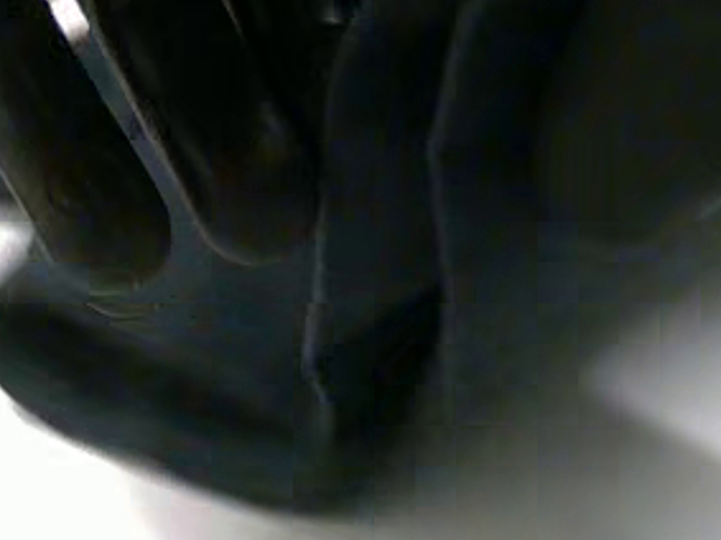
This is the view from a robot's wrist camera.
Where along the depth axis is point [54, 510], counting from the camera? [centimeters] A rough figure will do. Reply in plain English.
The estimated depth of point [54, 510] from the camera is 24 cm.
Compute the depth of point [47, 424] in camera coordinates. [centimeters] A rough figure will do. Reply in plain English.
The distance between the lens and point [47, 424] is 27 cm.
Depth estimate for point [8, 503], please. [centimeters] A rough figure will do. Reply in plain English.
The distance between the lens and point [8, 503] is 25 cm.
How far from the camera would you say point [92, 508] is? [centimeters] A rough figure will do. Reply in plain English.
The range from the camera to point [92, 508] is 24 cm.
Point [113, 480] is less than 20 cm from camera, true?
No.
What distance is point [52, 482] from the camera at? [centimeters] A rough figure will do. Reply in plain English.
Point [52, 482] appears at a camera distance of 25 cm.
